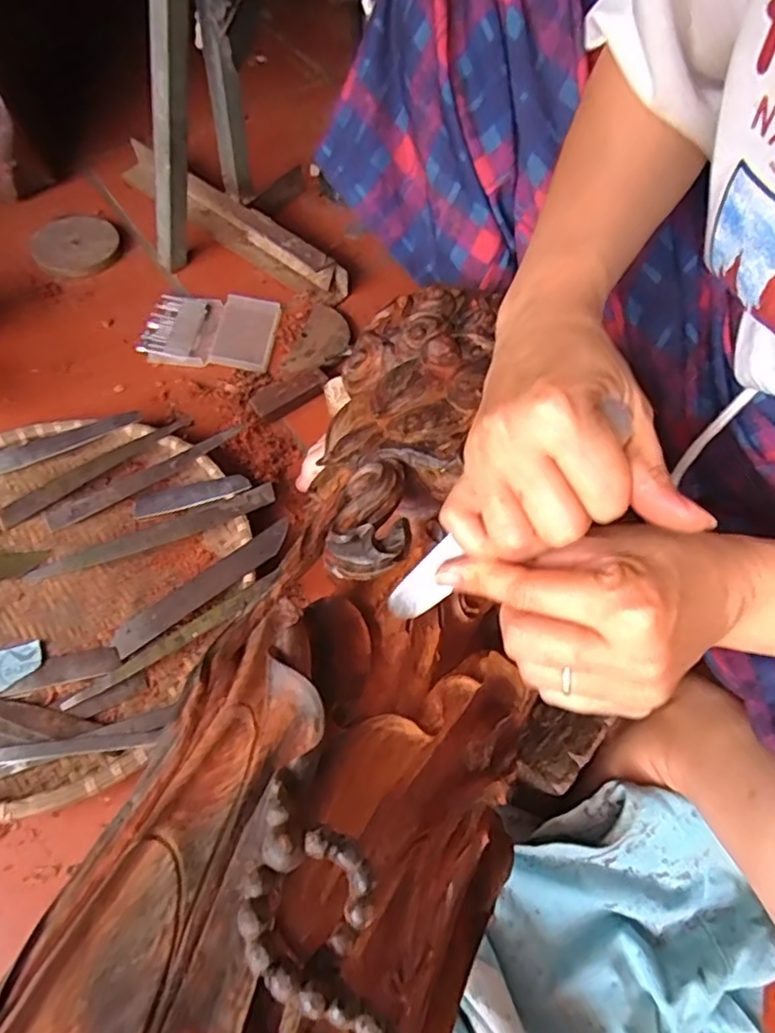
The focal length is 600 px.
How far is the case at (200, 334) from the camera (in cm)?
66.4
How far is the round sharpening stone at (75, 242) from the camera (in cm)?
72.4
